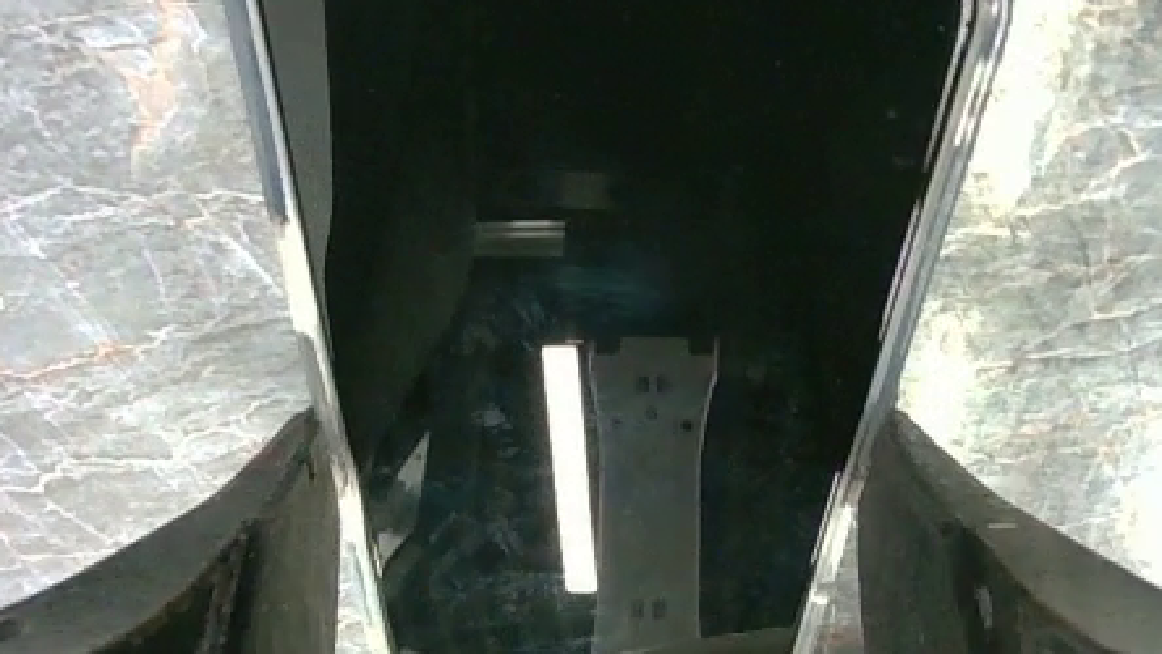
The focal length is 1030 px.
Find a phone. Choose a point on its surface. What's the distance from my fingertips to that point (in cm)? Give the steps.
Where the fingertips would meet: at (621, 430), depth ≈ 14.9 cm
Phone: at (613, 100), depth ≈ 10.9 cm
Forward = object depth − fingertip depth = 10.9 − 14.9 = -4.0 cm
Right of the fingertips ≈ 0.0 cm
Down from the fingertips ≈ -4.0 cm
Total distance = √(forward² + right² + down²) = √((-4.0)² + 0.0² + (-4.0)²) = 5.7 cm
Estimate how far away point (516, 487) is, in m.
0.148
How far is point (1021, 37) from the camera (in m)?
0.108
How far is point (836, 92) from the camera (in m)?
0.107
